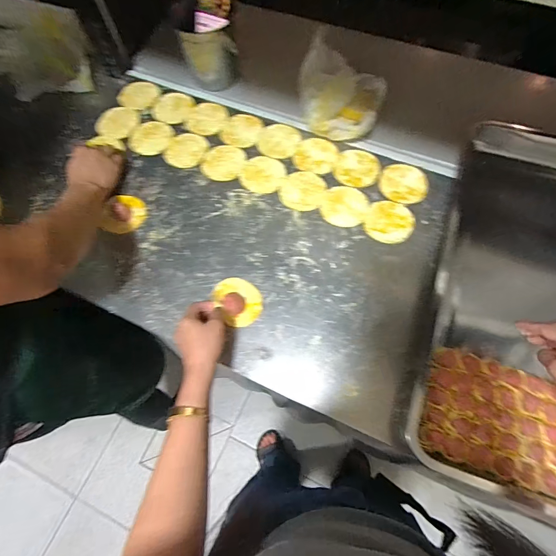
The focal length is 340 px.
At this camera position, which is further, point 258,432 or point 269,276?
point 258,432

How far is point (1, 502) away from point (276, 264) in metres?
1.480

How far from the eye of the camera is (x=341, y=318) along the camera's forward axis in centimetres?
53.6

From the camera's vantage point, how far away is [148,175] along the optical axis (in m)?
0.662

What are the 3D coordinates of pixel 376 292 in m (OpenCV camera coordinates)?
(0.163, 0.025, 0.553)

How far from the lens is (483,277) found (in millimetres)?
1009

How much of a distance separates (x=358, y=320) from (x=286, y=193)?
269mm

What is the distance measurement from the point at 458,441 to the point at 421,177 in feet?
1.446

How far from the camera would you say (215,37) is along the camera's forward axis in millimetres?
656

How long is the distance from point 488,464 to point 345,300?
0.928ft

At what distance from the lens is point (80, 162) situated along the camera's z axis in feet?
1.908

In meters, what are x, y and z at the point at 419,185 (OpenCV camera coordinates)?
(0.261, -0.170, 0.617)

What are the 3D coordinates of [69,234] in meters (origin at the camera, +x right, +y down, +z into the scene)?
(-0.275, -0.058, 0.443)

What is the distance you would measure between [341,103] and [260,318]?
1.398ft

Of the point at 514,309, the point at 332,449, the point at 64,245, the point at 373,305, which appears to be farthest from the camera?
the point at 332,449

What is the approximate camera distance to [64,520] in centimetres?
117.0

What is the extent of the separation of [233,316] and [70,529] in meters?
1.220

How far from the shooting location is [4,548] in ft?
4.139

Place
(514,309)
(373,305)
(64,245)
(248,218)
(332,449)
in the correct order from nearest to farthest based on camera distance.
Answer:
(64,245) < (373,305) < (248,218) < (514,309) < (332,449)

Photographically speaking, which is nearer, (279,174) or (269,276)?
(269,276)

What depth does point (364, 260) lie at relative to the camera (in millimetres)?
574

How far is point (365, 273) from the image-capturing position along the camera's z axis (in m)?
0.565

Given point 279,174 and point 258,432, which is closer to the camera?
point 279,174
